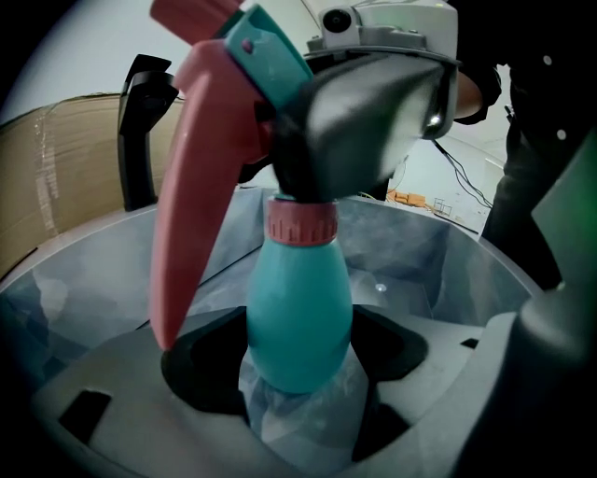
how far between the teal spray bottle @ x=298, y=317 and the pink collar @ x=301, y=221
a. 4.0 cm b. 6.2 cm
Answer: a. 4.0 cm
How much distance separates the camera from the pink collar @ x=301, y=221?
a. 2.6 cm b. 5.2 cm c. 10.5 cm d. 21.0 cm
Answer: b. 5.2 cm
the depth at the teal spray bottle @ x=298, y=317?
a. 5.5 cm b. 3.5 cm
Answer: a. 5.5 cm
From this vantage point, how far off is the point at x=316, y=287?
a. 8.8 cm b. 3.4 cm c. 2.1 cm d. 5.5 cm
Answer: d. 5.5 cm
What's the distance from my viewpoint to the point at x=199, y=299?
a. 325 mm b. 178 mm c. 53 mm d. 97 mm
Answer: b. 178 mm
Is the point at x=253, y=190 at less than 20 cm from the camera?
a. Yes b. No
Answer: b. No
